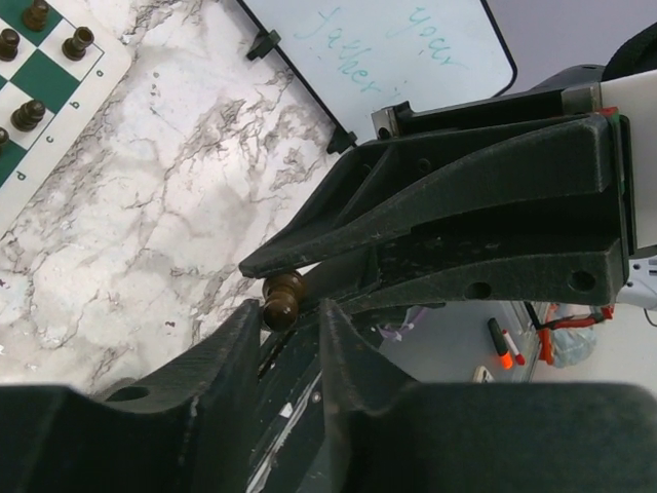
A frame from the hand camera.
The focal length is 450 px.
Question: How big is the depth gap between the spot at (324, 102) and the spot at (192, 147)? Roughly is fine.
Answer: about 11 cm

Question: Using depth, how far is the spot at (654, 123) from the spot at (461, 245)? Roughly is fine.
Answer: about 7 cm

Question: Estimate the real-world distance between the spot at (324, 102) and the spot at (192, 147). Roughly is fine.
Answer: about 18 cm

Question: If I'm looking through this camera, how far away is the spot at (654, 123)? Roughly is fine.
Answer: about 14 cm

Question: Between the spot at (25, 355) and the spot at (573, 210), what's the distance? Roughly is fine.
Answer: about 36 cm

Question: quick q: the spot at (25, 355) under 50 cm from the cam? (Y/N)
Answer: Y

Question: The spot at (144, 21) and the spot at (573, 210): which one is nearer to the camera?
Answer: the spot at (573, 210)

Question: How far off is the spot at (461, 245) from whoever took this picture? Roughly is fine.
Answer: about 17 cm

